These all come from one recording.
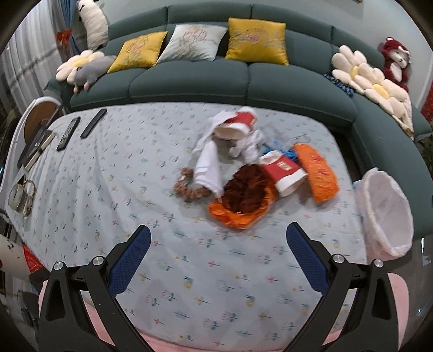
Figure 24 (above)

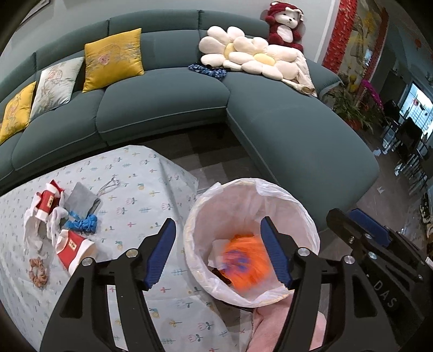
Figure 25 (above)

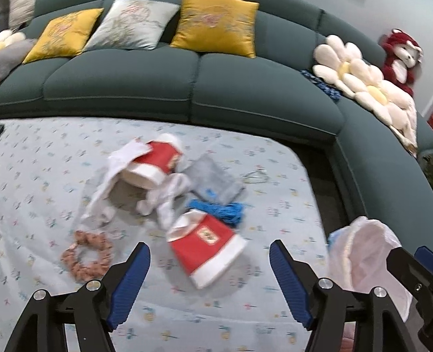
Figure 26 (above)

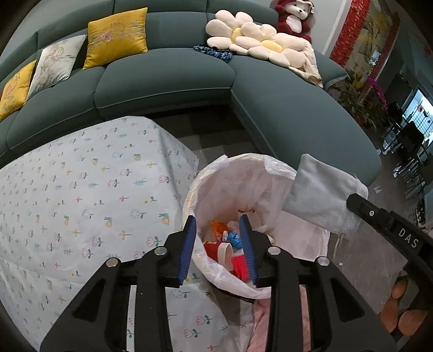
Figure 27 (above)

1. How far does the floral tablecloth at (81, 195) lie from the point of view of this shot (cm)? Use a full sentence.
In camera coordinates, the floral tablecloth at (81, 195) has a depth of 23.1 centimeters.
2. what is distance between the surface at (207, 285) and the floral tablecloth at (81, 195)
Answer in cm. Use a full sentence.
Between the surface at (207, 285) and the floral tablecloth at (81, 195), the distance is 26.7 centimeters.
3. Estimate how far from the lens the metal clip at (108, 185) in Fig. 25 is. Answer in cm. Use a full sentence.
Looking through the camera, the metal clip at (108, 185) in Fig. 25 is about 32.5 centimeters away.
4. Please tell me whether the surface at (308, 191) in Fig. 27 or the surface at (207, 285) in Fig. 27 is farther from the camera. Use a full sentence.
From the camera's viewpoint, the farther of the surface at (308, 191) in Fig. 27 and the surface at (207, 285) in Fig. 27 is the surface at (207, 285) in Fig. 27.
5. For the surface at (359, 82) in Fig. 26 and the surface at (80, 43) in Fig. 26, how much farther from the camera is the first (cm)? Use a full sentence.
The additional distance from the camera to the surface at (359, 82) in Fig. 26, beyond the surface at (80, 43) in Fig. 26, is 22.8 centimeters.
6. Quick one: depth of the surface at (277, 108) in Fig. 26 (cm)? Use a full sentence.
From where the picture was taken, the surface at (277, 108) in Fig. 26 is about 77.3 centimeters away.
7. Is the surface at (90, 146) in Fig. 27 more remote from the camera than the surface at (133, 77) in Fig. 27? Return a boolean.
false
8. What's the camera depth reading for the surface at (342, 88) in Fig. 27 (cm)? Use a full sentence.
The depth of the surface at (342, 88) in Fig. 27 is 108.8 centimeters.
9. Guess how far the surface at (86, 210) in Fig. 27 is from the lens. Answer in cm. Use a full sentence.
The z-distance from the camera to the surface at (86, 210) in Fig. 27 is 21.9 centimeters.
